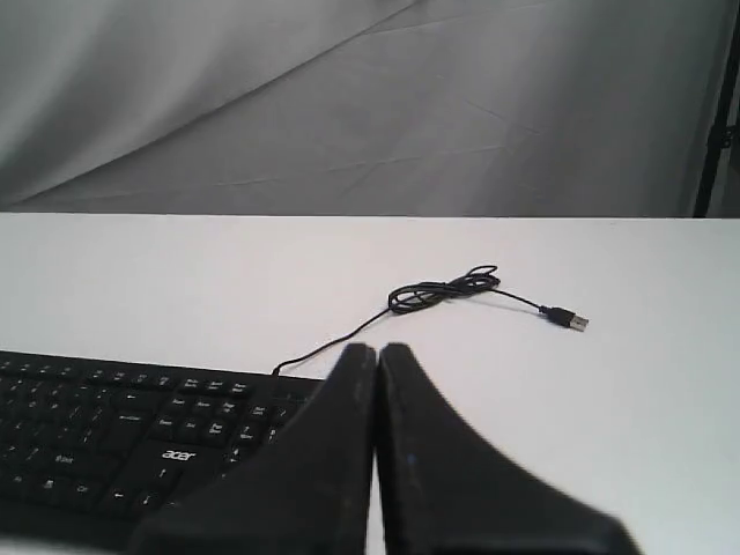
<question>Which horizontal and vertical shift centers the end effector on the keyboard at <106, 439>, in metres? Count right and down as positive.</question>
<answer>-0.177, +0.181</answer>
<question>Along the approach axis, how far is the keyboard at <106, 439> ahead of the jaws, in metres?</question>
<answer>0.224</answer>
